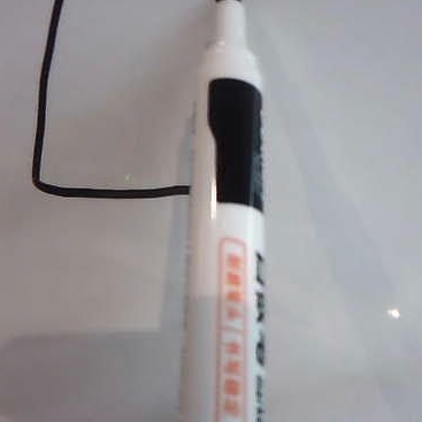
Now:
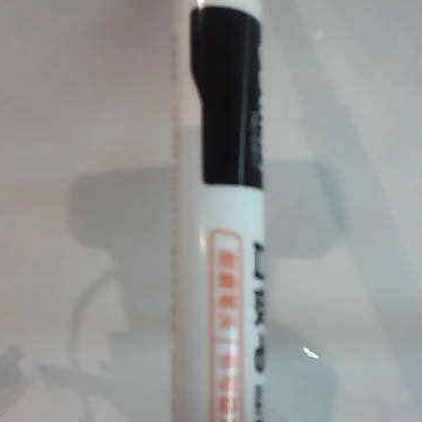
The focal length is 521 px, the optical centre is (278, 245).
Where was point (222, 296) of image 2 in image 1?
moved
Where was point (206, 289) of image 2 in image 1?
moved
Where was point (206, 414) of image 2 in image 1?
moved
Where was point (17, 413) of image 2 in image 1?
out of view
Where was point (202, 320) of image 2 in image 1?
moved
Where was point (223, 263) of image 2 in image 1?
moved
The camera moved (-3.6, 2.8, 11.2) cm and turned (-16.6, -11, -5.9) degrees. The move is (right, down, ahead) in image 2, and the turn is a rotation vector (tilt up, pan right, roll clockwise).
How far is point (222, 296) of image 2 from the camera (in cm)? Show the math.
Match in image 1: it moved, so can't triangulate
Estimated depth: about 8.5 cm
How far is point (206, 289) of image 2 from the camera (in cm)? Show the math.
Match in image 1: it moved, so can't triangulate
Estimated depth: about 8.4 cm
